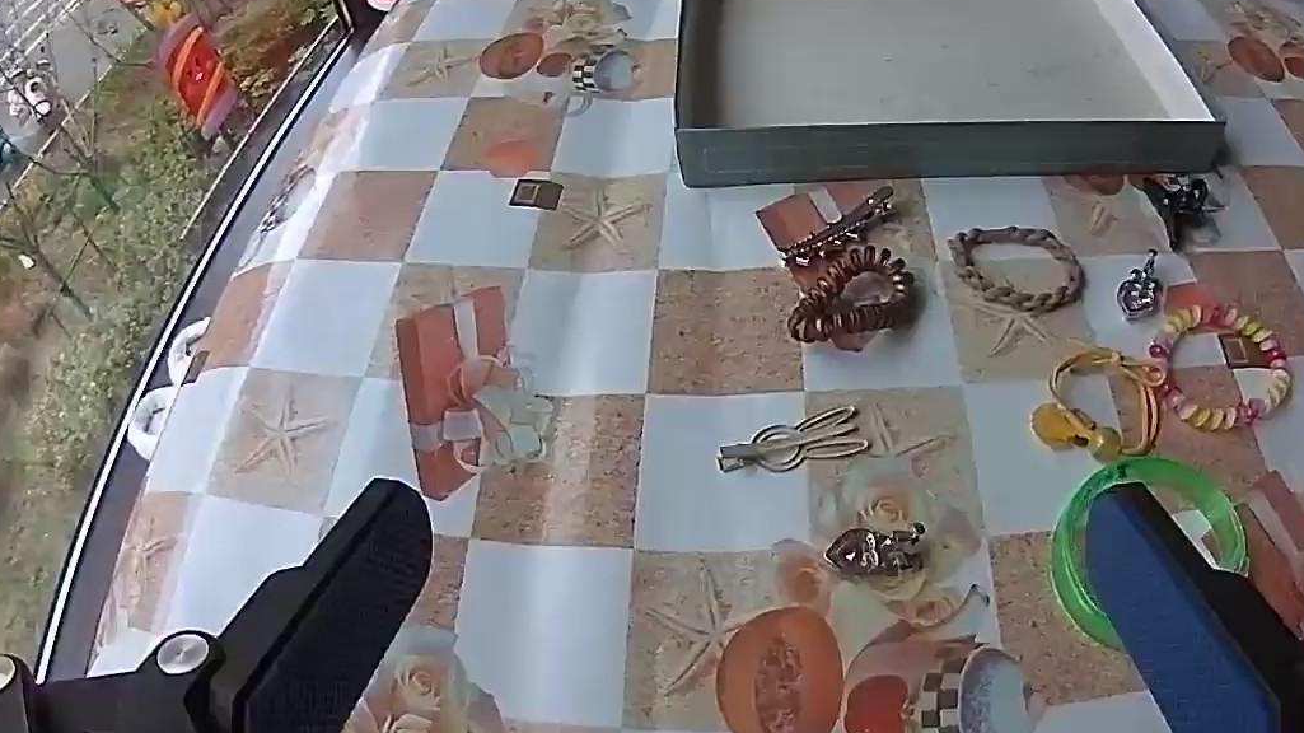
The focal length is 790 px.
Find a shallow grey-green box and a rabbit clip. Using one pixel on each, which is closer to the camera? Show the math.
Shallow grey-green box: at (938, 162), depth ≈ 37.8 cm
Rabbit clip: at (798, 442), depth ≈ 29.0 cm
Depths: 29.0 < 37.8
Closer to the camera: rabbit clip
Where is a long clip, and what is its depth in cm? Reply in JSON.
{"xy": [850, 223], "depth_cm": 35.8}
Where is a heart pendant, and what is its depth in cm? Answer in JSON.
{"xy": [1137, 289], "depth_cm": 32.6}
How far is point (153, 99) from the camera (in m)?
0.795
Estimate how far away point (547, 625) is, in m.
0.245
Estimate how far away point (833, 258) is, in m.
0.355
